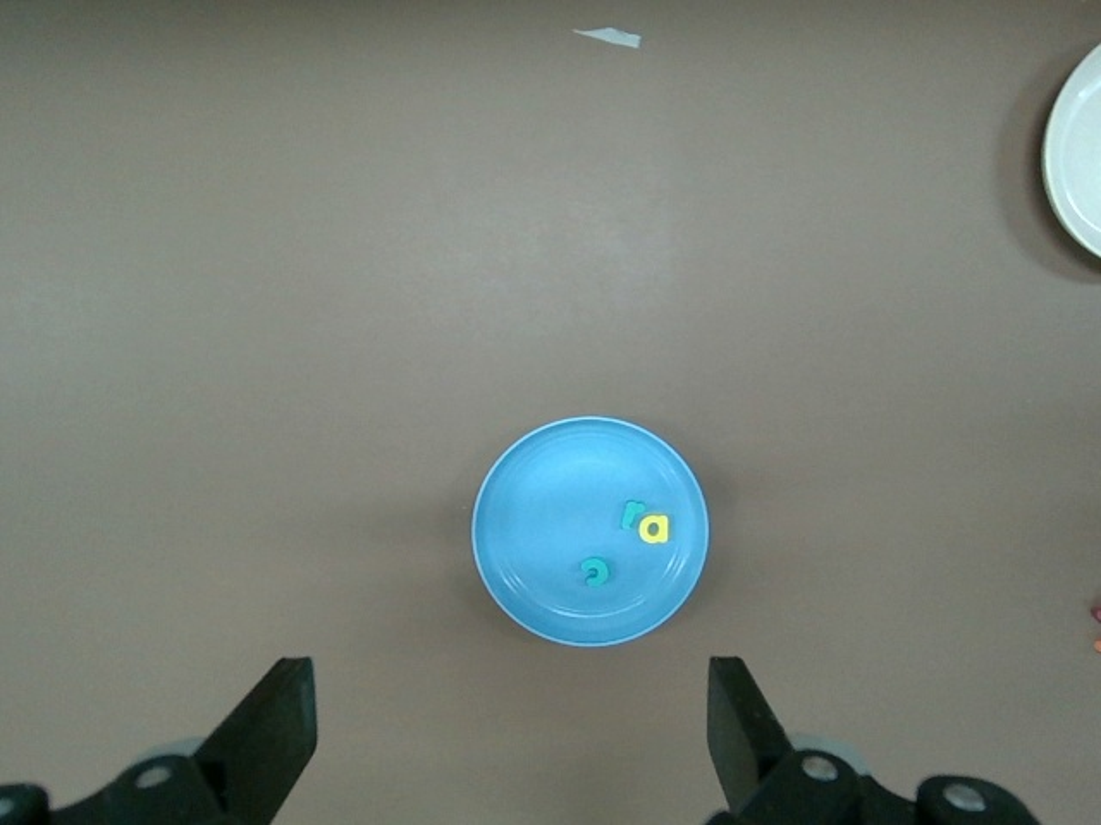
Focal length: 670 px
Is the blue plate's width bigger than 400 millimetres? (yes/no)
No
distance camera the blue plate
578 millimetres
